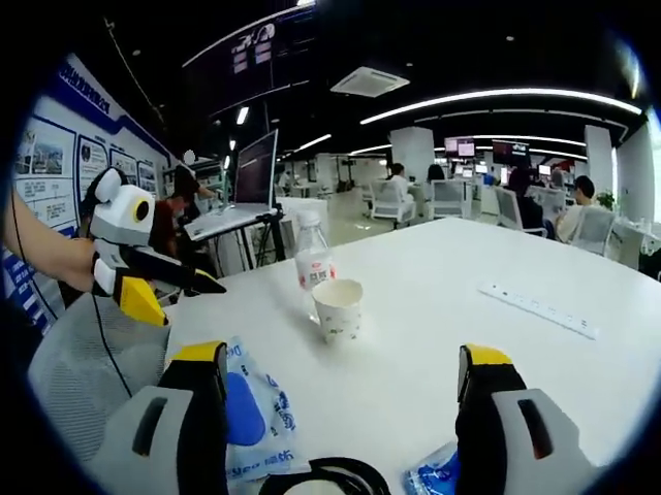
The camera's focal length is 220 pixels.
(1) Using depth, how far is the spot at [285, 344] from the spot at [324, 409] in inches? Leave out the unit.
Solution: 5.1
(2) Let me check the distance from the spot at [463, 239] to the spot at [266, 422]. Give it in inches. Leave out the unit.
Solution: 29.7
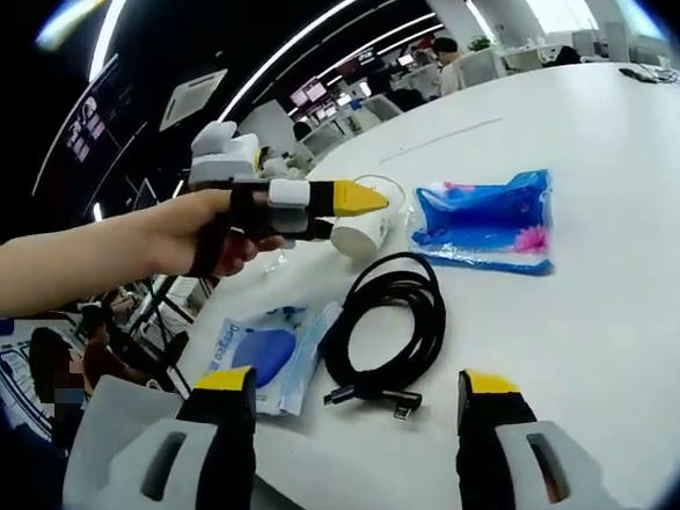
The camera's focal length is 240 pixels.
(3) Using depth, how far is the spot at [455, 436] from the spot at [268, 223] in inches? Leave out the unit.
Solution: 7.9
(4) Let me check the distance from the spot at [226, 161] to the spot at [463, 396]. Give it in inches. Leave out the unit.
Solution: 9.4
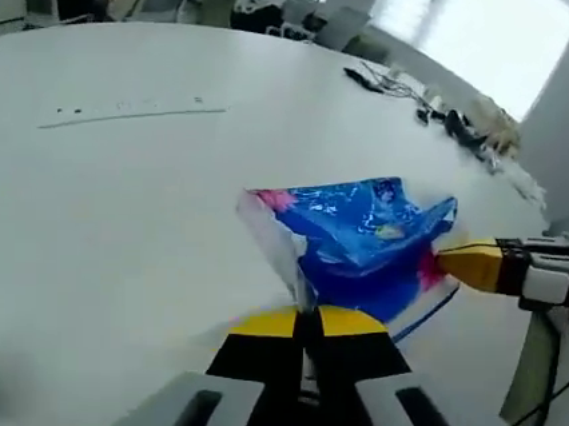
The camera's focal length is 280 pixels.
(5) Using depth, how far is the spot at [445, 34] from the spot at [58, 233] in inches? Leave out the unit.
Solution: 102.5
(6) Let me check the distance from the spot at [525, 182] to the spot at [505, 27]. Give it in inches. Leave out the unit.
Solution: 60.2
